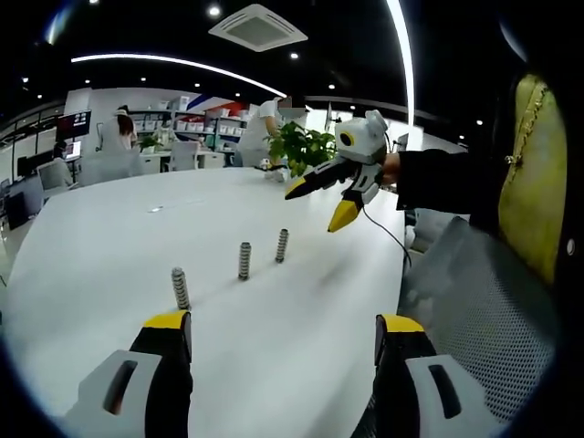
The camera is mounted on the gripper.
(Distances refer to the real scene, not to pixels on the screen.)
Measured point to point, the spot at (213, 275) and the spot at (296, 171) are 68.8 cm apart.
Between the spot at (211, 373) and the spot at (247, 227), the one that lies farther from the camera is the spot at (247, 227).
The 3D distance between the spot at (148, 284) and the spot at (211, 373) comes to 15.7 cm.
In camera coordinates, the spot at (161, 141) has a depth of 267.8 cm.
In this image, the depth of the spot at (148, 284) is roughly 20.8 cm.
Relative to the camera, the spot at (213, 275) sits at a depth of 26.4 cm.
